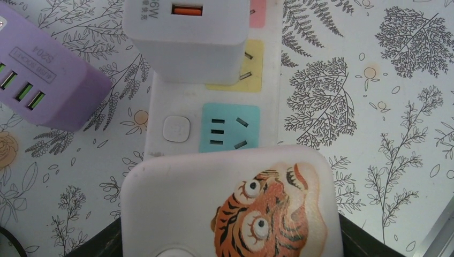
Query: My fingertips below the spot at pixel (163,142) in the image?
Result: Yes.
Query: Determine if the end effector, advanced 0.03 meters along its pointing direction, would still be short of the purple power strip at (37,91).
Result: yes
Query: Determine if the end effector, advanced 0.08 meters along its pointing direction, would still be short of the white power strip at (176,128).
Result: no
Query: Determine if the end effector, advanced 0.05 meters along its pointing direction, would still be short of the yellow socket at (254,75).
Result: yes
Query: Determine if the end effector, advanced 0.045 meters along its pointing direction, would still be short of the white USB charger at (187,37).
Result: no
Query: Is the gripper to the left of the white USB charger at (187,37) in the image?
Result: no
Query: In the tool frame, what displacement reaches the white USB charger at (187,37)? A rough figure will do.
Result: 2 centimeters to the left, 7 centimeters up and 3 centimeters forward.
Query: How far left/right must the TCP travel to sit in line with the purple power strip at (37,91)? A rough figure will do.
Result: 12 centimeters to the left.
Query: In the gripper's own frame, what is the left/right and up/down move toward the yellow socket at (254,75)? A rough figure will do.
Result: 1 centimeter to the right and 4 centimeters up.
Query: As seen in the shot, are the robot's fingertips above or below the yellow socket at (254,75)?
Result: The robot's fingertips appear below the yellow socket at (254,75) in the shot.
